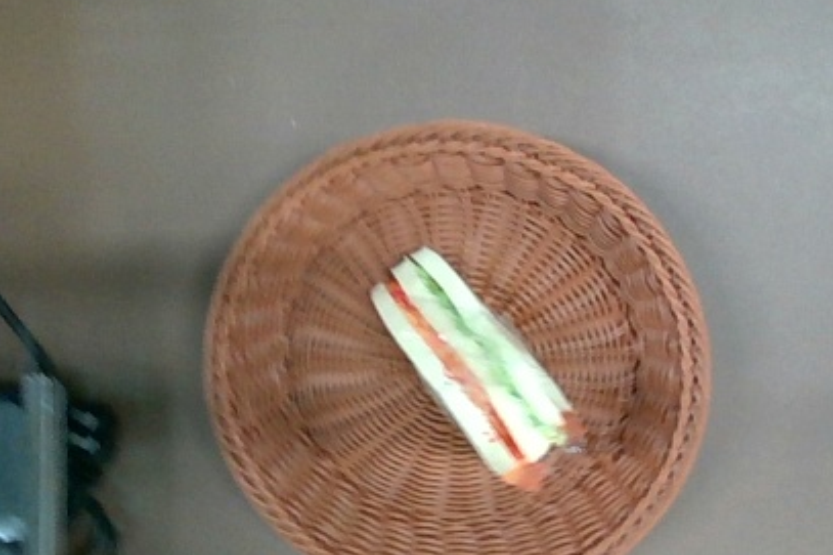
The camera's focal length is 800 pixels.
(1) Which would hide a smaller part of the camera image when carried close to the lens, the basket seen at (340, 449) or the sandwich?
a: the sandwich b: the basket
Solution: a: the sandwich
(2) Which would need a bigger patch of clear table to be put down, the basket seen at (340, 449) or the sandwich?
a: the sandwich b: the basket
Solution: b: the basket
